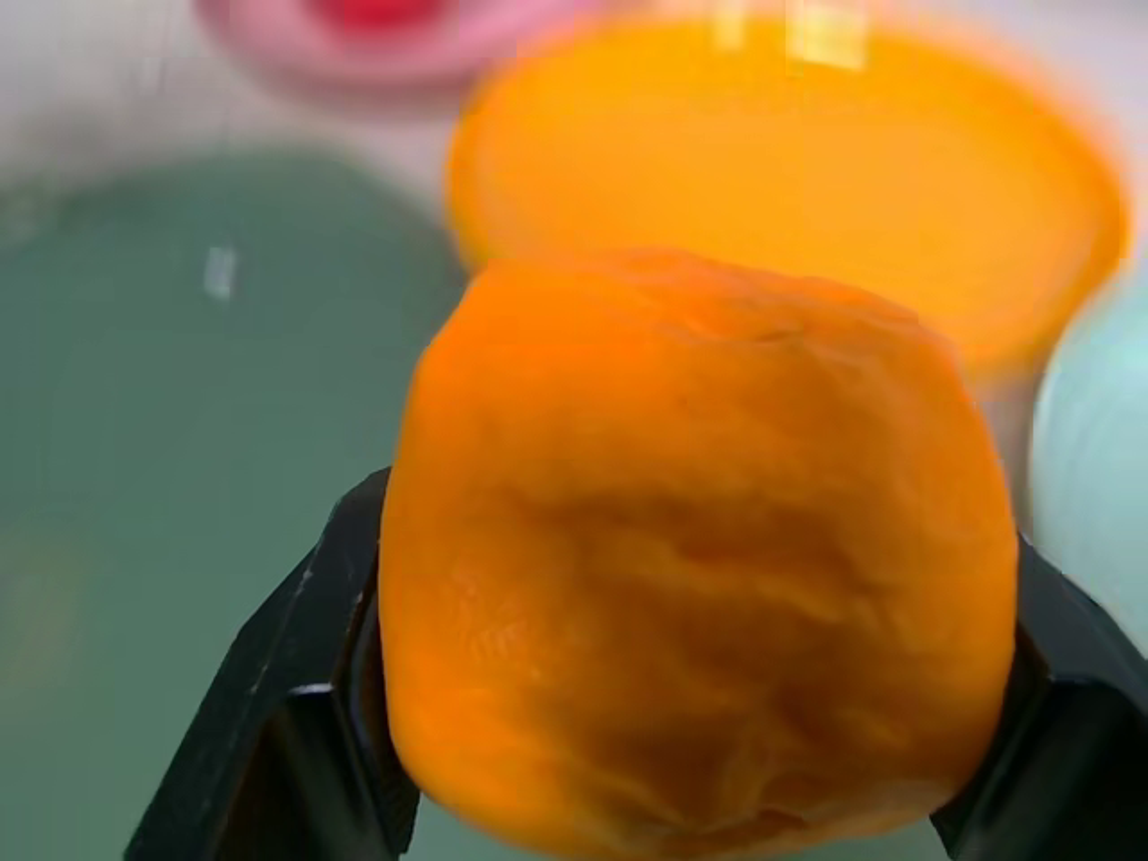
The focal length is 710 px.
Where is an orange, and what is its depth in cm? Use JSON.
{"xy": [691, 573], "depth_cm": 5.5}
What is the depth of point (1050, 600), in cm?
6.3
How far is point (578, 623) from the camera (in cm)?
5.5
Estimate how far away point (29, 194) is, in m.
0.25
